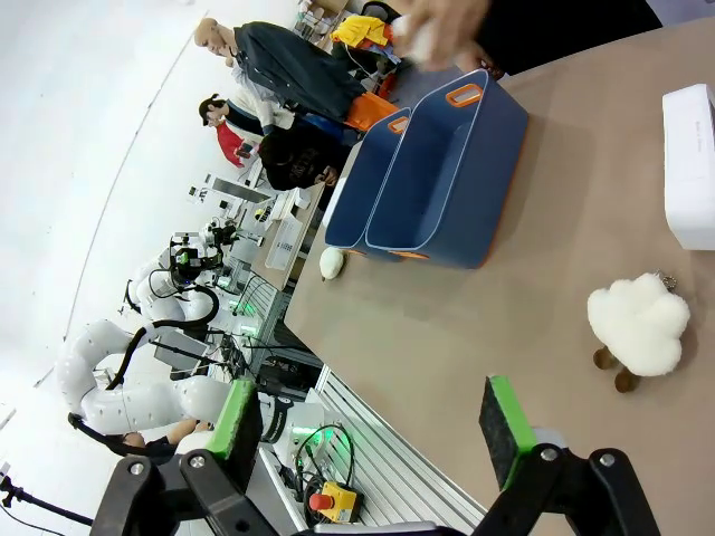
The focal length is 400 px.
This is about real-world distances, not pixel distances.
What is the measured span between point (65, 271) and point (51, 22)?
3.030 m

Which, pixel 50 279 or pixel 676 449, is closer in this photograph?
pixel 676 449

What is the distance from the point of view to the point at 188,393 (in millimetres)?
871

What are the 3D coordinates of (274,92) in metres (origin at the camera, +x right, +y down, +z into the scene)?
(-0.459, -1.006, 2.026)

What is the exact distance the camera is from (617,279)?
0.331 m

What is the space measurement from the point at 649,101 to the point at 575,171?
0.129 meters

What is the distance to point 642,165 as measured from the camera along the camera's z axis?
334mm

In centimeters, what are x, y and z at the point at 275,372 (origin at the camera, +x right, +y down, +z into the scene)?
(-48.7, 56.7, 230.0)

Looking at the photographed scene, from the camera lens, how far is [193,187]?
405.7 centimetres

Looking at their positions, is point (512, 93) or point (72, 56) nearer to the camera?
point (512, 93)

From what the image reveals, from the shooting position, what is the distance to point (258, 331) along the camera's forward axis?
2094 mm

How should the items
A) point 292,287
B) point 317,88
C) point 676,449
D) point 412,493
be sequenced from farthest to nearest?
point 292,287, point 317,88, point 412,493, point 676,449

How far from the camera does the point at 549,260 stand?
419 millimetres

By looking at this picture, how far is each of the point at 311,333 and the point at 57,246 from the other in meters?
4.175

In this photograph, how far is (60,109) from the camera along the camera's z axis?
3.356m

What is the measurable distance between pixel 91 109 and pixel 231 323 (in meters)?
3.406

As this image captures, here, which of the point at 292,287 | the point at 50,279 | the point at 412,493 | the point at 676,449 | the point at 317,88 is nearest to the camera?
the point at 676,449

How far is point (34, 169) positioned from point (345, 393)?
176.79 inches

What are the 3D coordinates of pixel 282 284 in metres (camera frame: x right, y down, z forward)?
(-0.386, 0.042, 2.030)

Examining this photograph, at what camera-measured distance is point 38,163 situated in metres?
3.342

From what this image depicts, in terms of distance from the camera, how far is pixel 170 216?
4162mm

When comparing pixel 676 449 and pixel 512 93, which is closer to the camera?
pixel 676 449

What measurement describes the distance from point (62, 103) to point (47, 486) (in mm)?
4116
